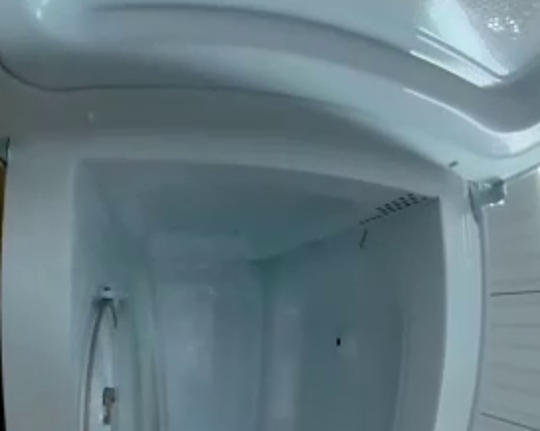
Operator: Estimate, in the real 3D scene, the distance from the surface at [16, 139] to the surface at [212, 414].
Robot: 0.285 meters.
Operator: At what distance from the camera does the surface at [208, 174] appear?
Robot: 0.131 meters.
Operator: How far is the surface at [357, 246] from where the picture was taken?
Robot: 0.200 meters.
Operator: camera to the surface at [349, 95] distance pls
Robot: 0.106 meters.
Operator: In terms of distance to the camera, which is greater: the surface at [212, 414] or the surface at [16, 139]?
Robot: The surface at [212, 414].
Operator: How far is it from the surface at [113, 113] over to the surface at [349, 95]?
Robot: 0.076 meters.
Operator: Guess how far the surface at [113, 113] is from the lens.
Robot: 0.097 meters.
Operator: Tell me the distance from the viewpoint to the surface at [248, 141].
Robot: 0.120 meters.
